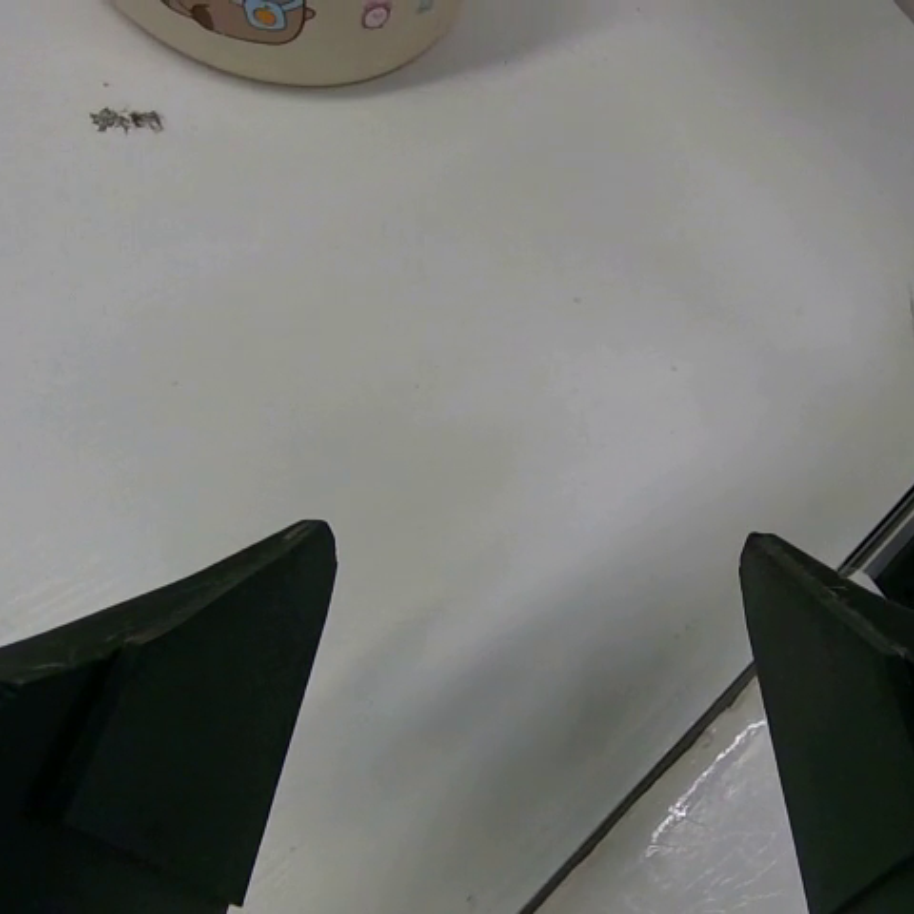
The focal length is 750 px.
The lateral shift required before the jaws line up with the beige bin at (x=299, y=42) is 12.3 cm left.
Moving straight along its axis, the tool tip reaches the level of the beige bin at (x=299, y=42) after 29.7 cm.
